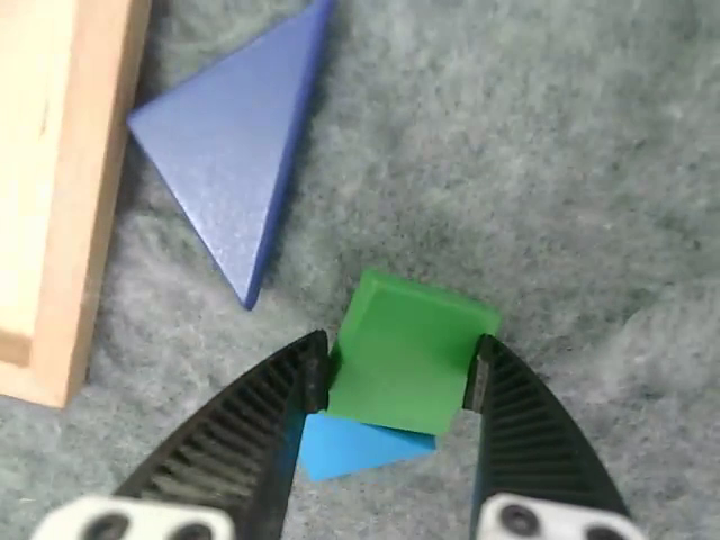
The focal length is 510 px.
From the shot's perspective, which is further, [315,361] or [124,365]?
[124,365]

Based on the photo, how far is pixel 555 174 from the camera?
114mm

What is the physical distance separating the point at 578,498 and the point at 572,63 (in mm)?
82

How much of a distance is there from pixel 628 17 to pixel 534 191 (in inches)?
1.50

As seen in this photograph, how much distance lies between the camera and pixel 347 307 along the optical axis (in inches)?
5.02

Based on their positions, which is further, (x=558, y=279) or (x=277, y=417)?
(x=558, y=279)

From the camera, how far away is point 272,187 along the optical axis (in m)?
0.11

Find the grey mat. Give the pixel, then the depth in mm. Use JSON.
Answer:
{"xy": [563, 147], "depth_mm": 112}

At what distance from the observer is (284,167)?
0.11 meters

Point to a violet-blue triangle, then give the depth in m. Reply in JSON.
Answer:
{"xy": [234, 186], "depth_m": 0.108}

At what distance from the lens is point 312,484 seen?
5.85 inches

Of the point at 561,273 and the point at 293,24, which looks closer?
the point at 293,24

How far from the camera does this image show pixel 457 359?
0.389 ft

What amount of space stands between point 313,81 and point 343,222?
0.03m

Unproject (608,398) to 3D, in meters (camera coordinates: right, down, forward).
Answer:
(0.067, 0.035, 0.135)

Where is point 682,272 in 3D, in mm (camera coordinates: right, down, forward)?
(78, 2, 122)

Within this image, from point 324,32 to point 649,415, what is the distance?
126mm

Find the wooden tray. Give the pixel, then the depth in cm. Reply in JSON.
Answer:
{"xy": [51, 203], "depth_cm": 10.8}

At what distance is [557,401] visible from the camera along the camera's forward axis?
99mm

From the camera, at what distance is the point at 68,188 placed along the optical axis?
10.7 cm
